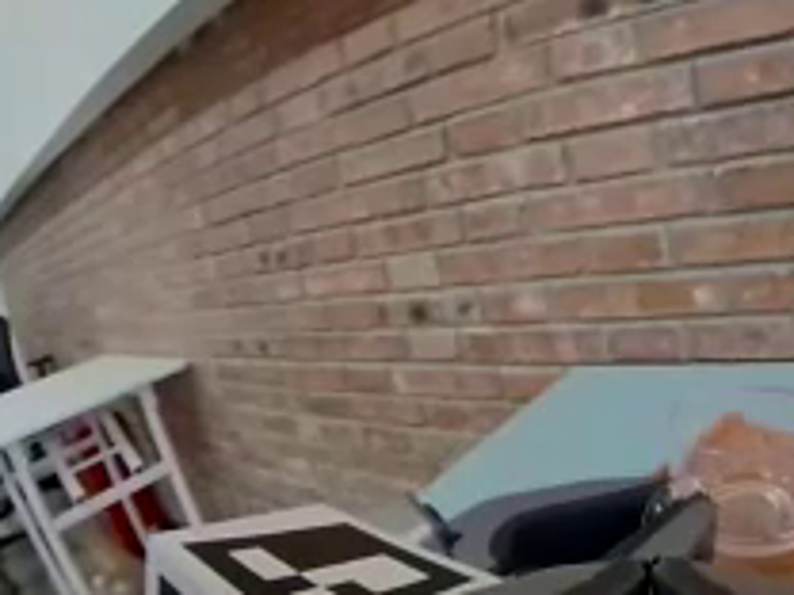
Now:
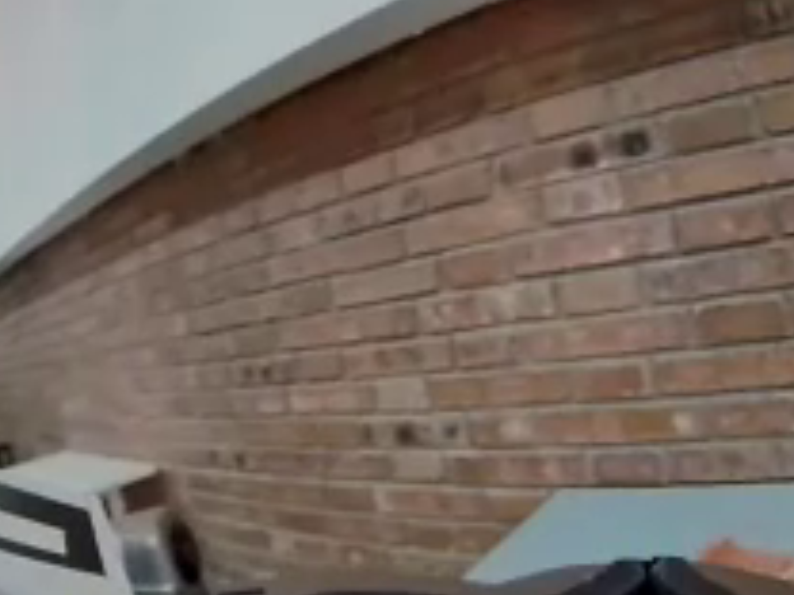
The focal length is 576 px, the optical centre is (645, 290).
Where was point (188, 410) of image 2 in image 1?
[211, 301]
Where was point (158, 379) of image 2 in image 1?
[180, 274]
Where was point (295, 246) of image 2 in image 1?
[301, 124]
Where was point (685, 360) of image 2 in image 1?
[705, 227]
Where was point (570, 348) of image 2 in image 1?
[583, 216]
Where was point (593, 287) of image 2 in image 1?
[606, 149]
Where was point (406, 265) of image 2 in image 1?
[412, 134]
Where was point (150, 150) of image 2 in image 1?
[151, 39]
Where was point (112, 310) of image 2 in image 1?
[133, 210]
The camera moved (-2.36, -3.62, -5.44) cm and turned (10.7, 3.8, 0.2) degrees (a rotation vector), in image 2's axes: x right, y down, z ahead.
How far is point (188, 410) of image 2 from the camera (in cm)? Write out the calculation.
In image 1: (211, 301)
Lens distortion: too large to triangulate
Estimated depth ≈ 110.1 cm
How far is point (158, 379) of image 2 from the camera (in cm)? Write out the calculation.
In image 1: (180, 274)
Lens distortion: too large to triangulate
Estimated depth ≈ 114.1 cm
